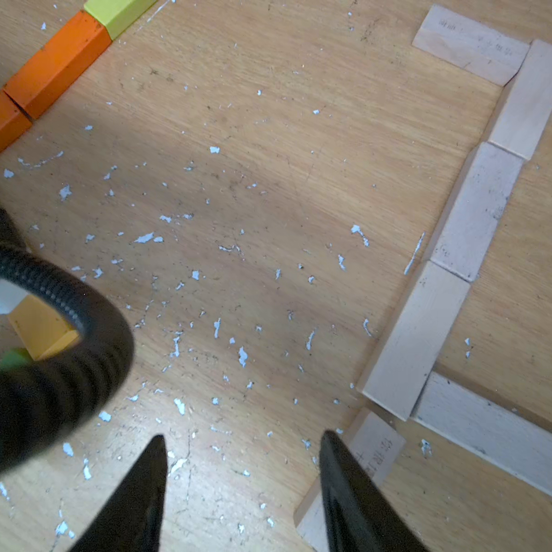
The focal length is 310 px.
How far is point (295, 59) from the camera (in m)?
0.25
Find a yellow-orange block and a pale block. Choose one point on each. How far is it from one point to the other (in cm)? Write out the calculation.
Yellow-orange block: at (54, 67), depth ≈ 24.2 cm
Pale block: at (465, 43), depth ≈ 22.8 cm
Difference in the image plane ≈ 31.3 cm
Depth difference = 24.2 - 22.8 = 1.4 cm
Straight-line distance = sqrt(difference in the image plane^2 + depth difference^2) = sqrt(31.3^2 + 1.4^2) = 31.3 cm
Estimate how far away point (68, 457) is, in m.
0.20
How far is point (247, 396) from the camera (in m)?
0.20
